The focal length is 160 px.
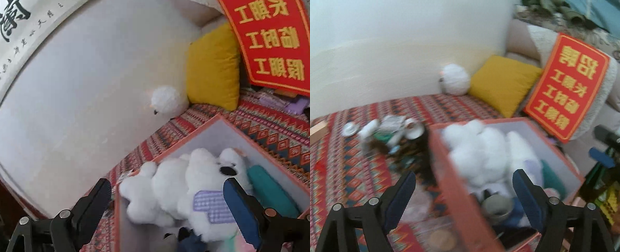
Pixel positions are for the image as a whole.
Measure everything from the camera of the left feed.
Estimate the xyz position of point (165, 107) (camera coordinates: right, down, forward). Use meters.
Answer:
(0.056, -0.103, 0.875)

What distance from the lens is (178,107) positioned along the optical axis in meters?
0.875

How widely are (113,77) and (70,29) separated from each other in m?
0.449

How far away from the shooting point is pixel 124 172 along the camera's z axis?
31.34 inches

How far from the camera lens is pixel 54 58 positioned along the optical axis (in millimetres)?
785

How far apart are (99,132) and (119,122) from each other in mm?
134

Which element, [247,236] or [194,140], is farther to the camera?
[194,140]

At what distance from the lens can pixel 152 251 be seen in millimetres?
330

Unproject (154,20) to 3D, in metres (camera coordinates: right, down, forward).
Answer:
(-0.013, -0.653, 0.838)

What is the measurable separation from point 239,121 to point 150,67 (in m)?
0.595

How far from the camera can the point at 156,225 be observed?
39.6 centimetres

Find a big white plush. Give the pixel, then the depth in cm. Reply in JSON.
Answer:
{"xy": [191, 184], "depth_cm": 31.6}

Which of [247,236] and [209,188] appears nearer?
[247,236]

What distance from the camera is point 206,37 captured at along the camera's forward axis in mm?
684

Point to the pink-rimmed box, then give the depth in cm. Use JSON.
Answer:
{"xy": [117, 242], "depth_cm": 28.3}

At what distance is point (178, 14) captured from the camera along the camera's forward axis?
2.779 ft

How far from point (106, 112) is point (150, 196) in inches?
26.13

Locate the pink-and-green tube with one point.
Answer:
[236, 247]

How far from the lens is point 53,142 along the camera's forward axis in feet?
2.916

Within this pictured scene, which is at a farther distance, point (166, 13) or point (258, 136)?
point (166, 13)
